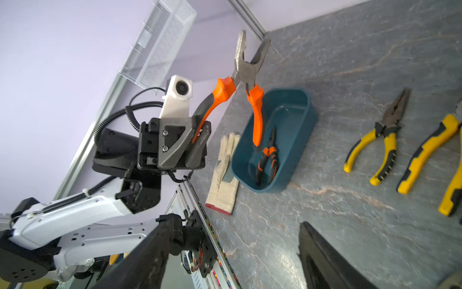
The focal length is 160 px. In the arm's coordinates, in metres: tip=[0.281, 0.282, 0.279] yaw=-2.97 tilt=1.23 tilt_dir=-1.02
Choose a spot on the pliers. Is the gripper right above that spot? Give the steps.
Pliers: at (387, 128)
Where the gripper would land: (359, 250)
Gap right in the picture: about 0.103 m
Gap up in the picture: about 0.157 m
Picture right, in the arm's axes = (cos(yaw), sin(yaw)) = (cos(-2.97), sin(-2.97)) = (-0.985, -0.171)
Picture up, in the arm's axes = (-sin(yaw), cos(yaw)) = (0.171, -0.985)
Move = gap right * picture right + gap up * picture up = 0.103 * (-0.985, -0.171) + 0.157 * (0.171, -0.985) = (-0.075, -0.172) m
New position = tip + move = (0.281, 0.282) + (-0.075, -0.172) = (0.206, 0.110) m
Distance to move = sqrt((-0.075)^2 + (-0.172)^2) = 0.188 m
Lined up (within 0.02 m)? 0.188 >= 0.02, so no
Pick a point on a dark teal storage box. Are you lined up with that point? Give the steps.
Dark teal storage box: at (287, 109)
Where the gripper would land: (359, 250)
Gap right in the picture: about -0.051 m
Gap up in the picture: about 0.309 m
Picture right, in the arm's axes = (cos(yaw), sin(yaw)) = (cos(-2.97), sin(-2.97)) = (-0.985, -0.171)
Picture up, in the arm's axes = (-sin(yaw), cos(yaw)) = (0.171, -0.985)
Move = gap right * picture right + gap up * picture up = -0.051 * (-0.985, -0.171) + 0.309 * (0.171, -0.985) = (0.103, -0.296) m
New position = tip + move = (0.281, 0.282) + (0.103, -0.296) = (0.384, -0.014) m
Distance to move = sqrt(0.103^2 + (-0.296)^2) = 0.313 m
Lined up (within 0.02 m)? 0.313 >= 0.02, so no
